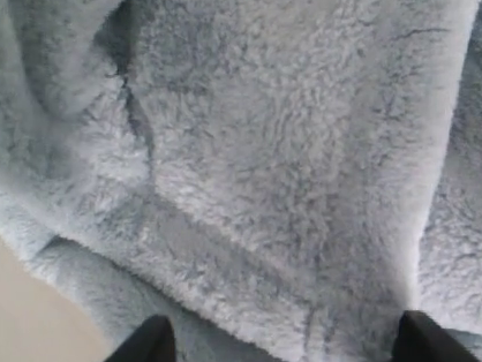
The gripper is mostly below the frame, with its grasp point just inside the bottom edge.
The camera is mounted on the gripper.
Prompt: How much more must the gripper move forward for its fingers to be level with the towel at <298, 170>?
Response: The forward offset of the towel at <298, 170> from the gripper's fingertips along the approach axis is 2 centimetres.

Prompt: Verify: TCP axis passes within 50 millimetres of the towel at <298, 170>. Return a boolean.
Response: true

